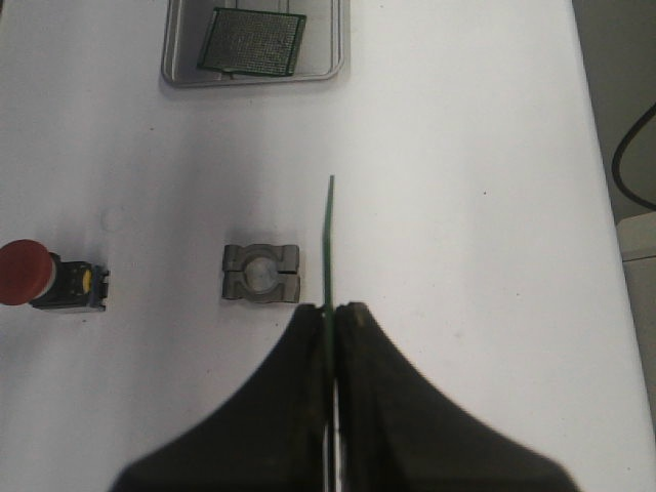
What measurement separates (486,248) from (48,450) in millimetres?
319

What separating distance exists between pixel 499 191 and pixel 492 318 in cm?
8.9

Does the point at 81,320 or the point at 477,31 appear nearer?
the point at 81,320

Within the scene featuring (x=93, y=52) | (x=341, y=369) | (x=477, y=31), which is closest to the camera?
(x=341, y=369)

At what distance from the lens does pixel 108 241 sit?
1.217 feet

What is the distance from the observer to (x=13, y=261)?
0.29 meters

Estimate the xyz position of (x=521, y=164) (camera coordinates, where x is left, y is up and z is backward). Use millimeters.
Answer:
(-137, 42, -359)

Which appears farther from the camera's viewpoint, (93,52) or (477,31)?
(93,52)

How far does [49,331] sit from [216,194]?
14.9cm

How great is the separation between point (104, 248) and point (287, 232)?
0.14 m

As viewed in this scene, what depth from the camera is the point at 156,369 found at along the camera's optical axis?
1.116ft

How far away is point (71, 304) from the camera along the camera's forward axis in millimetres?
323

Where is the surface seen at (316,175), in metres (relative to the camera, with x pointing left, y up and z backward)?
(0.009, 0.035, -0.371)

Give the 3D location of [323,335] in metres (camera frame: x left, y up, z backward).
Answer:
(0.001, -0.024, -0.107)

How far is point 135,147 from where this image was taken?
15.45 inches

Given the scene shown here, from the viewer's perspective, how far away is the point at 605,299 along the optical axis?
1.070 feet

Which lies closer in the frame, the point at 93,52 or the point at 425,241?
the point at 425,241

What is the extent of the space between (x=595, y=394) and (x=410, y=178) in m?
0.18

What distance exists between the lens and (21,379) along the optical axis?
0.35 meters

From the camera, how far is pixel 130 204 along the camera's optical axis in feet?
1.24

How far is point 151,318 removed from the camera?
0.35m

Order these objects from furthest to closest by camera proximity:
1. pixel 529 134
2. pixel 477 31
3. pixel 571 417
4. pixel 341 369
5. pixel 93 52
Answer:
1. pixel 93 52
2. pixel 477 31
3. pixel 529 134
4. pixel 571 417
5. pixel 341 369

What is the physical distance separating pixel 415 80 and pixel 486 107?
5.7 cm
